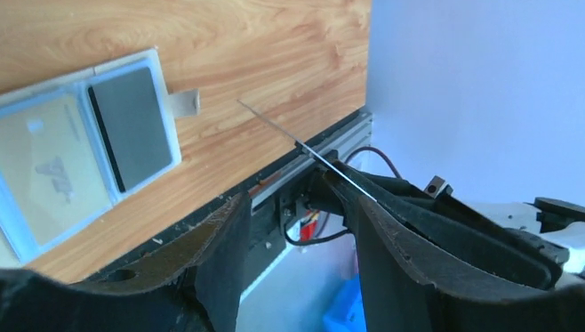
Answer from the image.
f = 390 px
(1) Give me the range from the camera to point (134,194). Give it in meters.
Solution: 0.321 meters
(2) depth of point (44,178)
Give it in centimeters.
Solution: 24.5 centimeters
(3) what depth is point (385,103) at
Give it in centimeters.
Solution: 81.0 centimeters
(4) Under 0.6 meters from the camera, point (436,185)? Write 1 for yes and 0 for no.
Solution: 1
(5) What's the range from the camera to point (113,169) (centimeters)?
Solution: 28.8 centimeters
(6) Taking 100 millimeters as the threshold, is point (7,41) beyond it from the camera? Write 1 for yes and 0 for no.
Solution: 1
